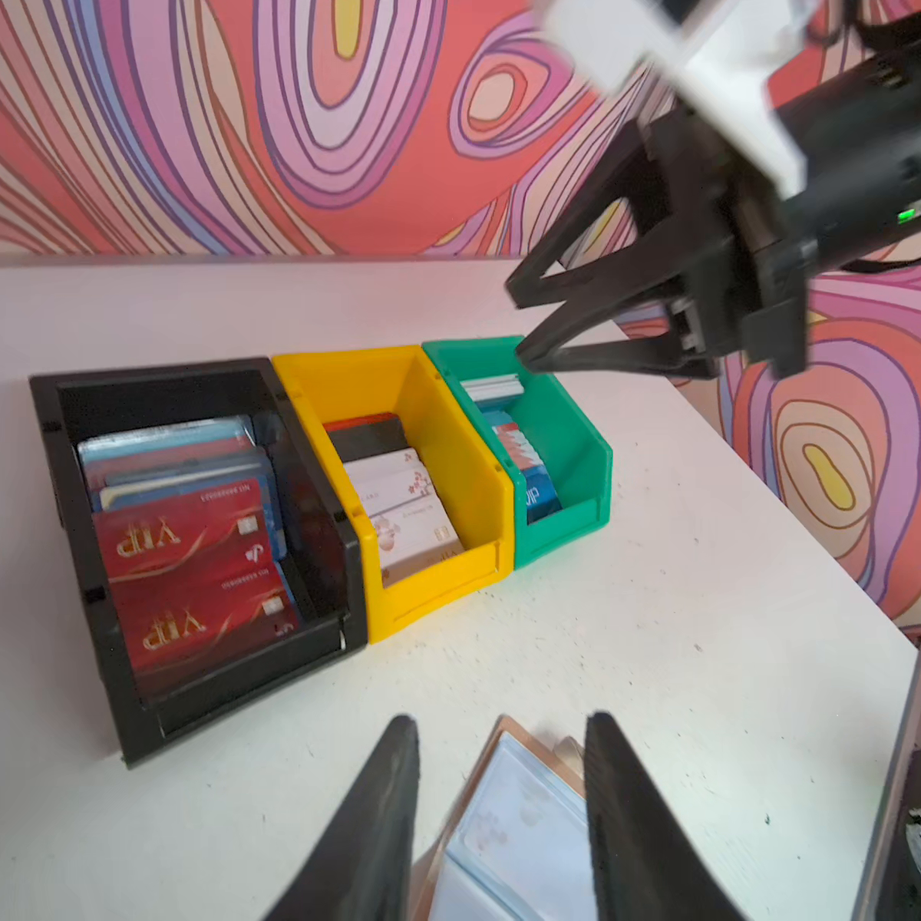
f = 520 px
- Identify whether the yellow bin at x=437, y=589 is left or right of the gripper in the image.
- left
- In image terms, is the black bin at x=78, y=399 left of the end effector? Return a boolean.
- true
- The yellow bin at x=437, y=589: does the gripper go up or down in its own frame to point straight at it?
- down
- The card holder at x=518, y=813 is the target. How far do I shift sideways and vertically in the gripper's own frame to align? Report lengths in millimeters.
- right: 11 millimeters, then down: 226 millimeters
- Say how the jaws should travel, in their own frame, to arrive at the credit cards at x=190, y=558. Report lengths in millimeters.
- left: 183 millimeters, then down: 101 millimeters, then forward: 184 millimeters
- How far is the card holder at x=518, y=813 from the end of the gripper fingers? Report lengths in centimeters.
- 25.6 centimeters
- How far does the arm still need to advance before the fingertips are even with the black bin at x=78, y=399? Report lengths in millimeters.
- 203 millimeters
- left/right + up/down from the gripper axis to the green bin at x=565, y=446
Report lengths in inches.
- right: 2.4 inches, then down: 4.8 inches
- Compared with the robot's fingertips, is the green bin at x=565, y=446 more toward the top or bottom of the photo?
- top
